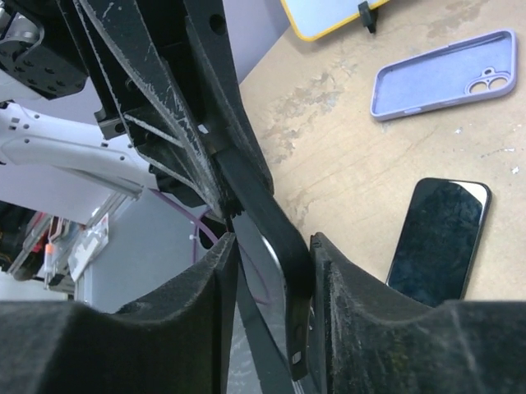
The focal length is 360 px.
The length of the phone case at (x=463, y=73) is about 0.152 m.
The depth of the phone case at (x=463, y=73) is 0.376 m.
